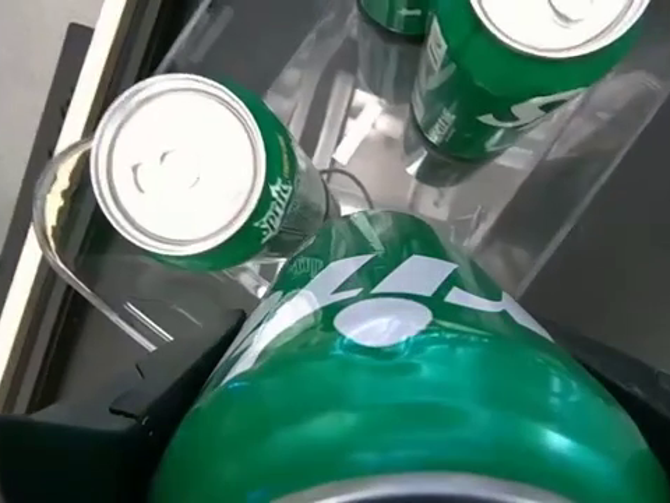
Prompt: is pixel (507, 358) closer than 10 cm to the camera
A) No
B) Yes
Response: B)

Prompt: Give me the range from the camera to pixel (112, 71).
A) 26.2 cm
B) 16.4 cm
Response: A)

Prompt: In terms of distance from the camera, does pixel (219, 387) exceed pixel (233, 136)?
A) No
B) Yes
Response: A)

